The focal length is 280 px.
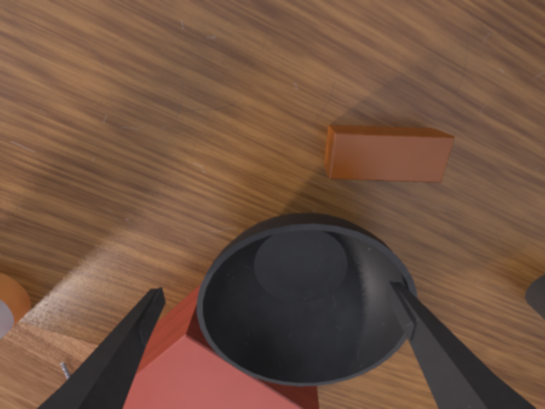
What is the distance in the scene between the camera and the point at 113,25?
131 mm

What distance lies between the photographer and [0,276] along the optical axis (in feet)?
0.642

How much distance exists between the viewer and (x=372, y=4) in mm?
125

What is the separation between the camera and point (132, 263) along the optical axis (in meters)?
0.191

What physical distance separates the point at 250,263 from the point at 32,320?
0.593 feet

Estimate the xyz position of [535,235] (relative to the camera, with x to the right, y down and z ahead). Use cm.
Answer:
(16.0, 1.9, 17.3)

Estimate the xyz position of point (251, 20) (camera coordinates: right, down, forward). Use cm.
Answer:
(-0.9, -8.3, 12.9)

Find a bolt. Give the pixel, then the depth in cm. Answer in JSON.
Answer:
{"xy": [65, 369], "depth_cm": 23.7}

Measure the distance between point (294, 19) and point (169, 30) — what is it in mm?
58

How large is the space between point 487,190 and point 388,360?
0.150 m

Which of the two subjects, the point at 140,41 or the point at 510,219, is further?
the point at 510,219

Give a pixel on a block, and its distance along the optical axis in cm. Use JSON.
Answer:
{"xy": [387, 153], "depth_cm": 13.3}

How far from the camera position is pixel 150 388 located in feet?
0.577

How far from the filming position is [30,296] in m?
0.206

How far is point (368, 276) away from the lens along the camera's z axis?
0.172m

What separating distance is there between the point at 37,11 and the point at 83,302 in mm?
180

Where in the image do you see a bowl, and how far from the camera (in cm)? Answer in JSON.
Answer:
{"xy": [303, 301], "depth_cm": 19.5}

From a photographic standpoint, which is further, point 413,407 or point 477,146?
point 413,407

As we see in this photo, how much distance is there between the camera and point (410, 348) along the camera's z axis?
220mm

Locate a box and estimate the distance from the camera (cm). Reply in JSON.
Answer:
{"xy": [202, 372], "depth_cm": 16.8}

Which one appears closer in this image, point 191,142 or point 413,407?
point 191,142
